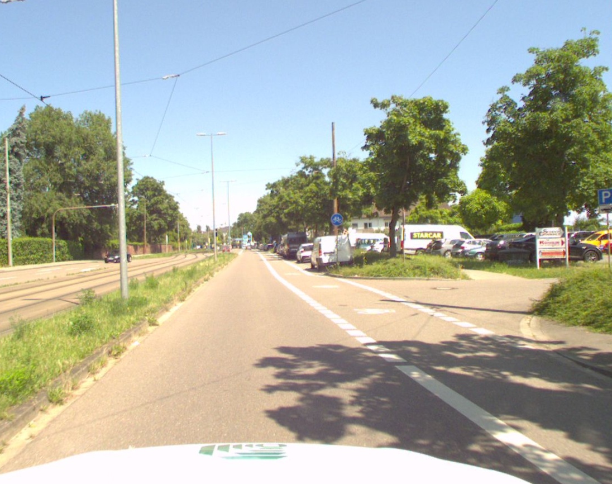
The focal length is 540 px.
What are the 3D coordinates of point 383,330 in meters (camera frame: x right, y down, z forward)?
(1.30, 1.54, 9.89)

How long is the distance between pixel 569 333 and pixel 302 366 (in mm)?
4947

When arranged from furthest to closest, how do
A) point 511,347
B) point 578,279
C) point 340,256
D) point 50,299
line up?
point 340,256 → point 50,299 → point 578,279 → point 511,347

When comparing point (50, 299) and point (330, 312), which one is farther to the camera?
point (50, 299)

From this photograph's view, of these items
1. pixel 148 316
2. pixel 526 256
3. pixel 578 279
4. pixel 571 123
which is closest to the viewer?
pixel 148 316

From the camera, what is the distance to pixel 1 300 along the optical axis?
53.0 ft

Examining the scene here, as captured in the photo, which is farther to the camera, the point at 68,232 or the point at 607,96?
the point at 68,232

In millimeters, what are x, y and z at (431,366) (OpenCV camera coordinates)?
(1497, 1507, 6954)

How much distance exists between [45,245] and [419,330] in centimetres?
4860

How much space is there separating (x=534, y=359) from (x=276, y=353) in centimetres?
337

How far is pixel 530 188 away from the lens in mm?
26120

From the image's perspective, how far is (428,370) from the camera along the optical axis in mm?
6774

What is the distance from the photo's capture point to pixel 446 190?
25.6 m

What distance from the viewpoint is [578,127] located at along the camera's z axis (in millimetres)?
23115

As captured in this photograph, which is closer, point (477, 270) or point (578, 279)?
point (578, 279)

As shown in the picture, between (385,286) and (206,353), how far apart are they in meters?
11.8

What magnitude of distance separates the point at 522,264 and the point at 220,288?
15403 mm

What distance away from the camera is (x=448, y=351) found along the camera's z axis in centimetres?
800

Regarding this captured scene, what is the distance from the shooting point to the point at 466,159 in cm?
2389

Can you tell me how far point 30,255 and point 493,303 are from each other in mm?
44224

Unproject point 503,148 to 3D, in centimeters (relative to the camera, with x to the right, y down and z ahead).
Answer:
(858, -409, 2545)

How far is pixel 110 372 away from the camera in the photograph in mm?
6282

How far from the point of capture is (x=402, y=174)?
2609 centimetres
